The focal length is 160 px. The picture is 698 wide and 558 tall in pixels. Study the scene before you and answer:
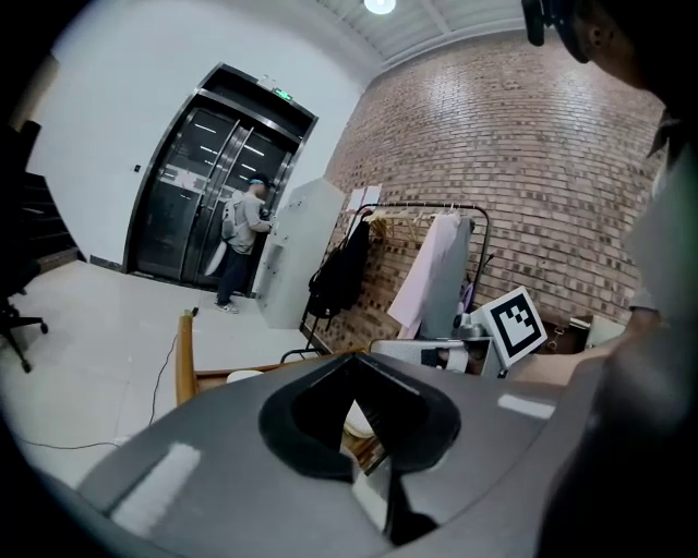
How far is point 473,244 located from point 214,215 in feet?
9.601

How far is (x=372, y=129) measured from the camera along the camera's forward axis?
191.6cm

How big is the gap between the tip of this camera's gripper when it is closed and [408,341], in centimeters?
7.8

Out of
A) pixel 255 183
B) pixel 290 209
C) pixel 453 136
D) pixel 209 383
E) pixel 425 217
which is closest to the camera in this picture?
pixel 209 383

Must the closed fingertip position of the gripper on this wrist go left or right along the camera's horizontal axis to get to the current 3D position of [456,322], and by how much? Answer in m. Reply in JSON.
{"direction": "right", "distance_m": 0.136}

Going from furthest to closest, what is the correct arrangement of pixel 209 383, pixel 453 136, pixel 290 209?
pixel 290 209 > pixel 453 136 > pixel 209 383

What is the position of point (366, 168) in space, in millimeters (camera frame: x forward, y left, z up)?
(1797, -212, 1306)

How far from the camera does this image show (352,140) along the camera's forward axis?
2215 mm

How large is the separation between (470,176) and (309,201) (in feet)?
5.130

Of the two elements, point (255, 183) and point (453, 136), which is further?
point (255, 183)

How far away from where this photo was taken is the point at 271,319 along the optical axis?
178.2 centimetres

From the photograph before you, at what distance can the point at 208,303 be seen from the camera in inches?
66.97

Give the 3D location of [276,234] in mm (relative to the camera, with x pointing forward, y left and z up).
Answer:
(1777, 840, 467)

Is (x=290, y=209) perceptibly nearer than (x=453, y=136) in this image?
No

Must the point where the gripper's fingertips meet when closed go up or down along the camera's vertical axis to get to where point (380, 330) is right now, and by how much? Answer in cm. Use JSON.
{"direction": "down", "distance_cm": 39.0}

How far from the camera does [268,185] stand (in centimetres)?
165.9

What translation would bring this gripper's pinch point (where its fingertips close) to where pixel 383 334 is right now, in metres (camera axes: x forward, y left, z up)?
(1.129, -0.257, -0.409)

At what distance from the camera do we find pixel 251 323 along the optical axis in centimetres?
174.2

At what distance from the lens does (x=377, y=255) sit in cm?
143.6

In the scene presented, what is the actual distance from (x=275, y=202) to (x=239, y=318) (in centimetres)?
178.1

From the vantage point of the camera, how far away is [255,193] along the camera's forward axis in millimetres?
1594

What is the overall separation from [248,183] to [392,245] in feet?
7.577

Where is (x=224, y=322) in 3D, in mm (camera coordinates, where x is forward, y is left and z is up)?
(1525, 1380, -516)

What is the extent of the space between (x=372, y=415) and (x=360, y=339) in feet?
4.516

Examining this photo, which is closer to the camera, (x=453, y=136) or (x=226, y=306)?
(x=453, y=136)

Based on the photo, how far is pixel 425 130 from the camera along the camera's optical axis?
1272 millimetres

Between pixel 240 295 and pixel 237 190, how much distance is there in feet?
5.268
